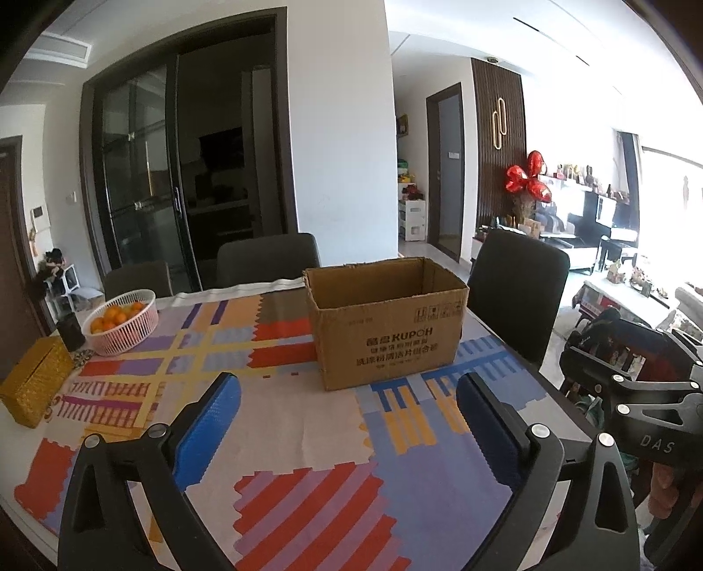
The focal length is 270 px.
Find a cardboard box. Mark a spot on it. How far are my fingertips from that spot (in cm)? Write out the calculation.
Where the fingertips would meet: pixel (347, 369), depth ≈ 13.1 cm
Cardboard box: pixel (387, 325), depth ≈ 36.8 cm
Forward = object depth - fingertip depth = 36.8 - 13.1 = 23.7 cm
Right of the fingertips ≈ 5.4 cm
Down from the fingertips ≈ 0.2 cm
Distance = sqrt(forward^2 + right^2 + down^2) = sqrt(23.7^2 + 5.4^2 + 0.2^2) = 24.3 cm
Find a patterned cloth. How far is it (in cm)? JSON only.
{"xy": [281, 421], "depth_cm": 35.5}
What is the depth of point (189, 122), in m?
1.35
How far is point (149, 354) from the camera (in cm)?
49.1
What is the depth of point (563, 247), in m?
2.28
